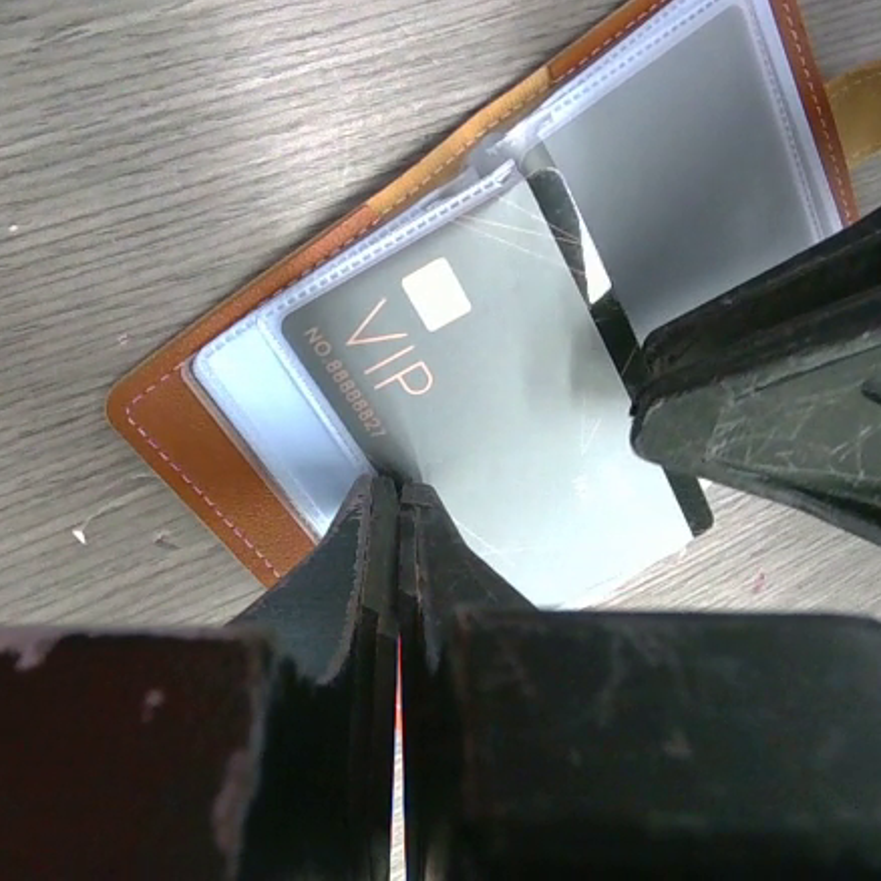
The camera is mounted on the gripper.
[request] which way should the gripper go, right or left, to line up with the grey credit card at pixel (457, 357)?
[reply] Right
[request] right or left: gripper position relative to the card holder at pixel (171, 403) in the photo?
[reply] Right
